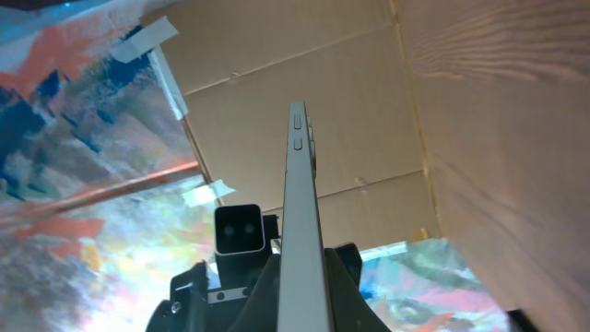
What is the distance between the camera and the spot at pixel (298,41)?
73.1 cm.
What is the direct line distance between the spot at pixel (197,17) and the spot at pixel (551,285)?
84.2 cm.
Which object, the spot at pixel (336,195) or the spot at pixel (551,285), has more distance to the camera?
The spot at pixel (336,195).
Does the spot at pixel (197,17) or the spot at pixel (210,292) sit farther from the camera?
The spot at pixel (197,17).
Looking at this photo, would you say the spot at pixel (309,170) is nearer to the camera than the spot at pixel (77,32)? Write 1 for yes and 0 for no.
1
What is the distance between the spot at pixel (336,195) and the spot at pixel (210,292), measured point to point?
65.4 cm.
